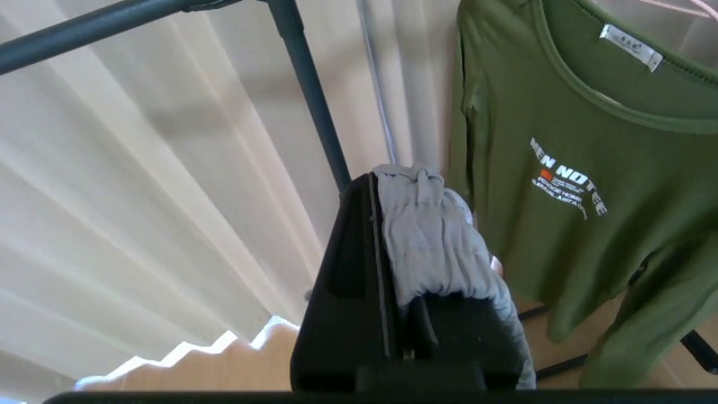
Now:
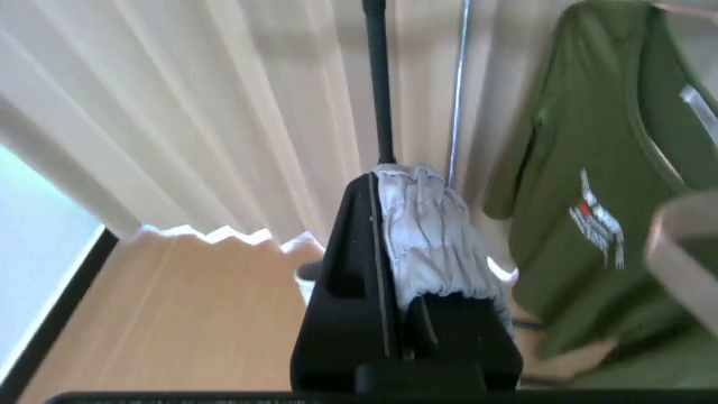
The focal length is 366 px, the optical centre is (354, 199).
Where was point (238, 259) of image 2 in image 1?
[207, 373]
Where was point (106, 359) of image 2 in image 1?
out of view
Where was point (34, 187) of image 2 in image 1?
out of view
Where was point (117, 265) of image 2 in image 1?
out of view
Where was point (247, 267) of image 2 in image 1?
[221, 380]
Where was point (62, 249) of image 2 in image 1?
out of view
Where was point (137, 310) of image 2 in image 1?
out of view
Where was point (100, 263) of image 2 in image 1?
out of view
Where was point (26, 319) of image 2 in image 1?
out of view
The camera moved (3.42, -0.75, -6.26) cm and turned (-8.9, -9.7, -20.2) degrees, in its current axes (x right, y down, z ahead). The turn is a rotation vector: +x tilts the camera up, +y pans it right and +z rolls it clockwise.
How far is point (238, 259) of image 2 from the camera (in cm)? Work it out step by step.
Same point in image 1: (207, 373)
Lens distortion: small
Without the rotation = (207, 373) rotated by (8.9, 9.7, 20.2) degrees = (243, 257)
Parallax in x = 243 - 238 = 5 px, too small to triangulate
Depth ≈ 144.5 cm
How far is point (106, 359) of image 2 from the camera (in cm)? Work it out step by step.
Same point in image 1: out of view, so can't triangulate
Depth ≈ 132.0 cm
